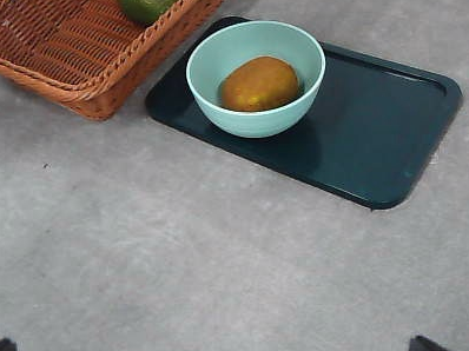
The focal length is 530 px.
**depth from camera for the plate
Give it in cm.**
47.8cm

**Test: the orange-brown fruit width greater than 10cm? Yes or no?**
no

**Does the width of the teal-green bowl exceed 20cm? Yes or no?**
no

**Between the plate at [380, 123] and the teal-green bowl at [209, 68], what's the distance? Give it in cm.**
16.3cm

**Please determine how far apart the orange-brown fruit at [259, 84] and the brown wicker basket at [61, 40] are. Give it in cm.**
25.8cm

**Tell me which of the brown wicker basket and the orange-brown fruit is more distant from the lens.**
the brown wicker basket

